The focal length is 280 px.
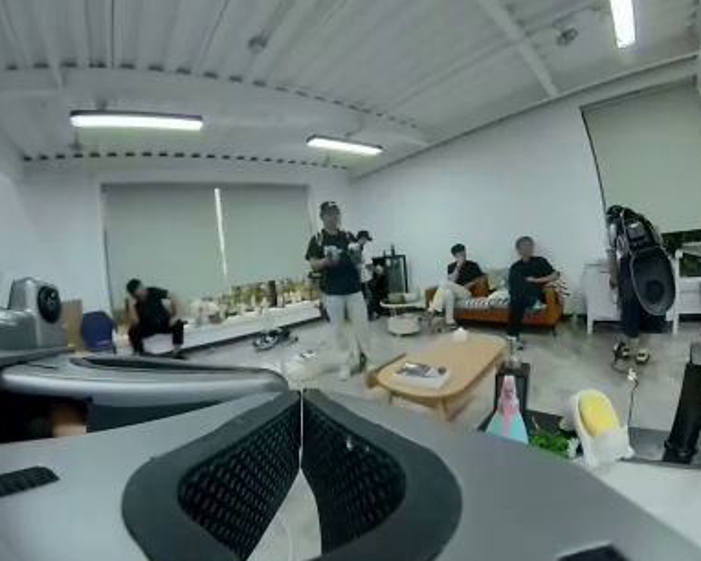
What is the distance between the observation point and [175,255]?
3.38 meters

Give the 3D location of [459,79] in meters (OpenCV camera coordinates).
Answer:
(1.238, -2.074, 2.492)

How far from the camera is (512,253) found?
11.282 feet

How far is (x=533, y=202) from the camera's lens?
3145 mm

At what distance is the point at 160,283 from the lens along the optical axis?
325.7 cm

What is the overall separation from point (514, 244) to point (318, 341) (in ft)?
9.31

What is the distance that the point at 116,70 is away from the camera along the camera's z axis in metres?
1.31

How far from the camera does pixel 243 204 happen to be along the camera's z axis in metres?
4.01

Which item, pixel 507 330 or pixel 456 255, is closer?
pixel 507 330

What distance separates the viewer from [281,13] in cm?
133.9

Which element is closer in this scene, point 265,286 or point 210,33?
point 210,33

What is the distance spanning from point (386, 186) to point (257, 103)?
2.97 m

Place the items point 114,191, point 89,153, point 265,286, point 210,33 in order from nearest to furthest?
1. point 210,33
2. point 89,153
3. point 114,191
4. point 265,286

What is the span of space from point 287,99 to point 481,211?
286.3 centimetres

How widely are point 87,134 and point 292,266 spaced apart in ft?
11.60

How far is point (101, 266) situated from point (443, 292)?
4431mm

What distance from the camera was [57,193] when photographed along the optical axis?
7.331 feet

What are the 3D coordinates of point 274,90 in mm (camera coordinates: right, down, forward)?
(-671, -1818, 2224)

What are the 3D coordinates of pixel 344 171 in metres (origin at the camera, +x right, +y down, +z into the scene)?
(-0.081, -2.087, 5.088)

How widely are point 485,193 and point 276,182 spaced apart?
123.66 inches

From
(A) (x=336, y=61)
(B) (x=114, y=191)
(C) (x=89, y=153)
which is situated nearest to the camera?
(A) (x=336, y=61)

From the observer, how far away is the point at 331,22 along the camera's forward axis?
1516 mm

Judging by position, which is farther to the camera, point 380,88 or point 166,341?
point 166,341
